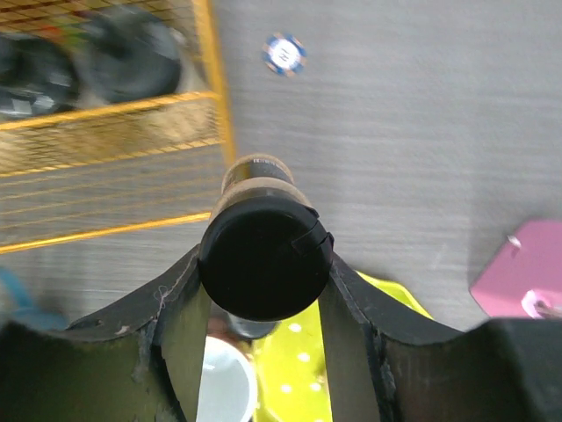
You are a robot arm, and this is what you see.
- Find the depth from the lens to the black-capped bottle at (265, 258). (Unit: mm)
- About 116 mm.
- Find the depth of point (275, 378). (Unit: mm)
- About 371 mm.
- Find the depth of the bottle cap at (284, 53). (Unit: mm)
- About 388 mm.
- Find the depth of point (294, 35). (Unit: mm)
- About 390 mm.
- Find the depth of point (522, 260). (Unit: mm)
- About 364 mm.
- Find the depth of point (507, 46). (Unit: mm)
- About 404 mm.
